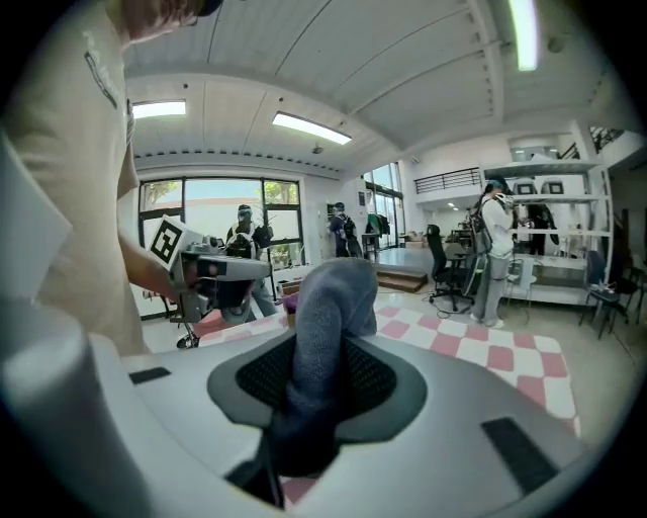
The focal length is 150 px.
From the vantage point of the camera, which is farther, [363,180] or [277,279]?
[363,180]

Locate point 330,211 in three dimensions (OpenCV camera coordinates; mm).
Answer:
(204, -1000, 3489)

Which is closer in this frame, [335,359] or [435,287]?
[335,359]

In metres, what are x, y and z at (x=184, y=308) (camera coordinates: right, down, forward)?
(-0.204, 0.080, 0.174)

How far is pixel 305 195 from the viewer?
3.351m

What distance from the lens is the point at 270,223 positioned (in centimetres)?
329.4

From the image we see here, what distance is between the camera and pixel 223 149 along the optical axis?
7.068 ft

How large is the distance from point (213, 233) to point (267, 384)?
331.9 cm

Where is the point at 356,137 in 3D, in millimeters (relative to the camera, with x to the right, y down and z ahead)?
(652, -2187, 2382)

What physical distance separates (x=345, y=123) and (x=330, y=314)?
2.915 metres

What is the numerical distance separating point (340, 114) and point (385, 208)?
3.979m

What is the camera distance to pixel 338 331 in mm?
88

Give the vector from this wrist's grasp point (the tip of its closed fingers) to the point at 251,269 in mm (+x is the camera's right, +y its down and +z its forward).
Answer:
(-90, -32, 93)

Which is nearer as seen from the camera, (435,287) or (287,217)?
(435,287)

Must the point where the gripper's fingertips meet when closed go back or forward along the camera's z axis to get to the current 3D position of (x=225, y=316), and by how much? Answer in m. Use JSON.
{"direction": "forward", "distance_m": 0.133}

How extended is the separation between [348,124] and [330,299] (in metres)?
2.934

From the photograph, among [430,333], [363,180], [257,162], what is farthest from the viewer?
[363,180]

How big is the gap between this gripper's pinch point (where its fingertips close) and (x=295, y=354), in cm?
2.6

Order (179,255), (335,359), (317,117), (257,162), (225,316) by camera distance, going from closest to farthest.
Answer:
(335,359)
(179,255)
(225,316)
(317,117)
(257,162)

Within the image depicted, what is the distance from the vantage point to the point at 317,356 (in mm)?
80

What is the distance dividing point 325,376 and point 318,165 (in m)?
4.066

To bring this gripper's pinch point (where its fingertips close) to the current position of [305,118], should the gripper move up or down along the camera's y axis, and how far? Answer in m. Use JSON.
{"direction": "up", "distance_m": 1.741}

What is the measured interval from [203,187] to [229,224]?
3.073 feet

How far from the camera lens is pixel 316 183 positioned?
3.516m

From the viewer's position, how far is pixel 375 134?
6.518ft

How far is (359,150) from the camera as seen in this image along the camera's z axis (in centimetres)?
284.1

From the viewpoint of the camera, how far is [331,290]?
3.75 inches
